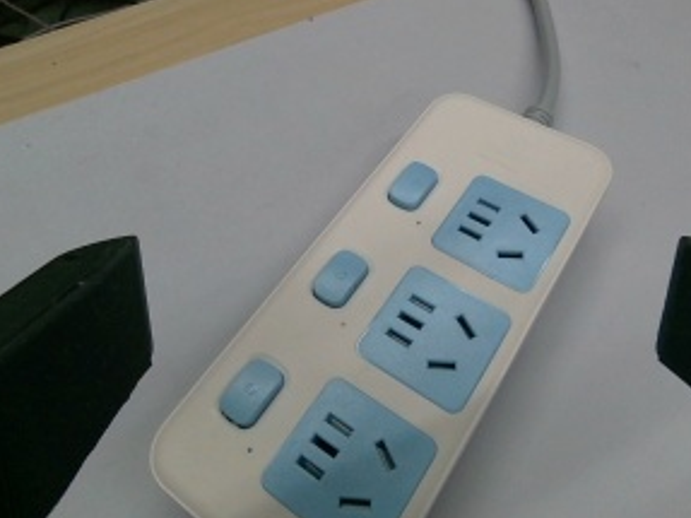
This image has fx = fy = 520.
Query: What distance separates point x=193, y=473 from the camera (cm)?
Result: I'd estimate 13.6 centimetres.
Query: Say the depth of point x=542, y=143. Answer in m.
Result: I'd say 0.178 metres.
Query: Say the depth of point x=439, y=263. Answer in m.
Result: Its depth is about 0.159 metres.
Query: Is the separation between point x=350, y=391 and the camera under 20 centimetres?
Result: yes
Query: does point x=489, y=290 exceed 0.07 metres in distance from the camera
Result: yes
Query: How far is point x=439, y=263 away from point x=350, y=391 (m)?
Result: About 0.047 metres.
